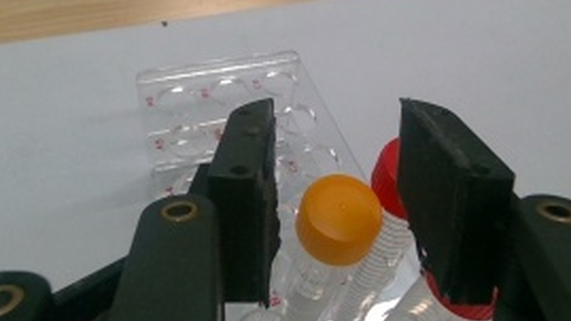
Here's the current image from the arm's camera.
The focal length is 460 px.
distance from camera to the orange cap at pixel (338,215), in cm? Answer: Maybe 11.3 cm.
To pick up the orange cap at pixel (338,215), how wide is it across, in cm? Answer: Maybe 2.0 cm.
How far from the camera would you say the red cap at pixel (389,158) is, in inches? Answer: Around 4.1 in.
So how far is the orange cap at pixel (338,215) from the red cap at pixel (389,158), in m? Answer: I get 0.020 m.
